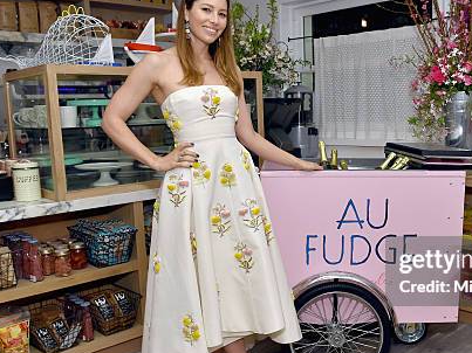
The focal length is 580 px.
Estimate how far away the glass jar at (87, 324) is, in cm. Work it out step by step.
Edges: (87, 302), (88, 342)
Physical size ≈ 16.8 cm
Size in the image = sqrt((88 - 87)^2 + (342 - 302)^2) = 40 px
Depth = focal length * physical size / size in the image = 580 * 16.8 / 40 = 243.6 cm
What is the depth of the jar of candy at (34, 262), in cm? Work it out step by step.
Edges: (32, 238), (37, 281)
Physical size ≈ 17.4 cm
Size in the image = sqrt((37 - 32)^2 + (281 - 238)^2) = 43 px
Depth = focal length * physical size / size in the image = 580 * 17.4 / 43 = 234.7 cm
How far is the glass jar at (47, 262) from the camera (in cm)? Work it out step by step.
Edges: (45, 244), (49, 275)
Physical size ≈ 12.9 cm
Size in the image = sqrt((49 - 45)^2 + (275 - 244)^2) = 31 px
Depth = focal length * physical size / size in the image = 580 * 12.9 / 31 = 241.4 cm
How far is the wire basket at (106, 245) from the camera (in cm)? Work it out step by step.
Edges: (67, 229), (136, 230)
Physical size ≈ 29.3 cm
Size in the image = sqrt((136 - 67)^2 + (230 - 229)^2) = 69 px
Depth = focal length * physical size / size in the image = 580 * 29.3 / 69 = 246.3 cm
